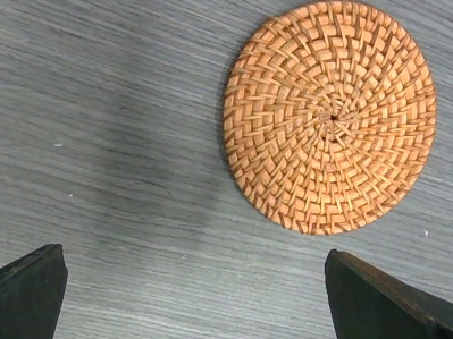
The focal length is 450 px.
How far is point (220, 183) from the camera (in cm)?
20.5
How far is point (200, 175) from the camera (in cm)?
20.2
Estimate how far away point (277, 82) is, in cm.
19.6
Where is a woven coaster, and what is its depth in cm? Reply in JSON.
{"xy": [330, 101], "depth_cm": 20.2}
